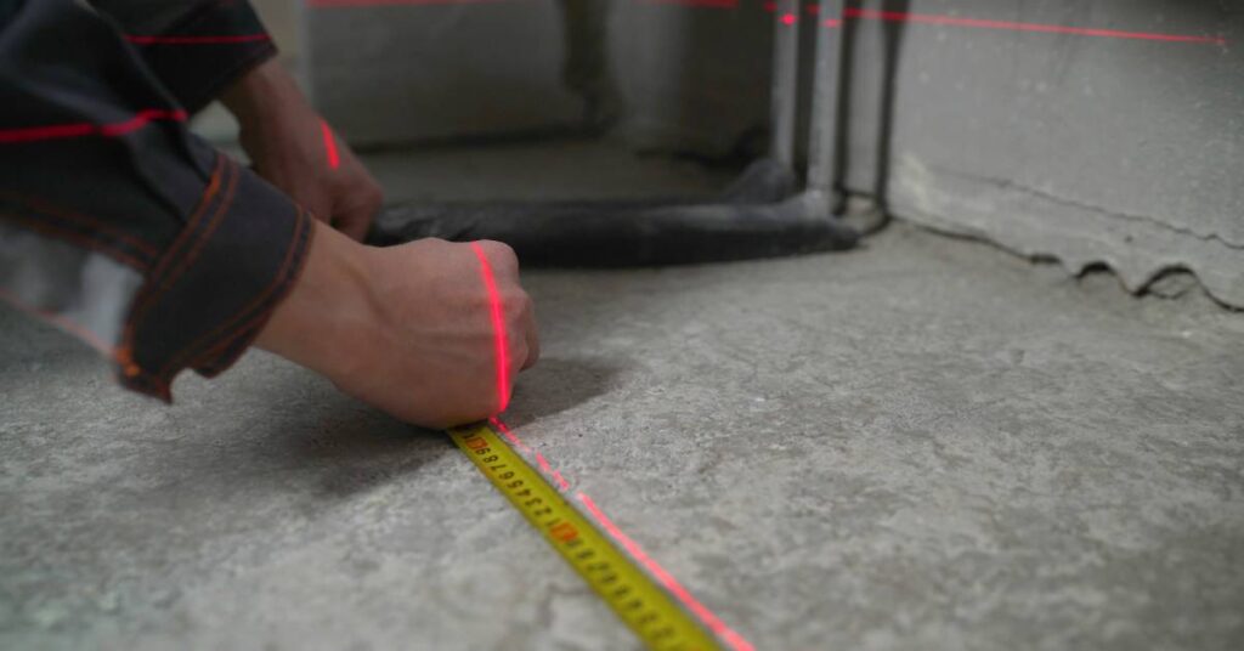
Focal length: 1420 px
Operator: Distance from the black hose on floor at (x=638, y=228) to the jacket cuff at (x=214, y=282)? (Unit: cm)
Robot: 48.2
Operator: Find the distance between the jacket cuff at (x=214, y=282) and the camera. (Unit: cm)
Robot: 62.5
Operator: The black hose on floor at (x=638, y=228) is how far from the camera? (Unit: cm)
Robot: 106.4
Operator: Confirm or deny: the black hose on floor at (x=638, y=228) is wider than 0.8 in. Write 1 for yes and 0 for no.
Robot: 1
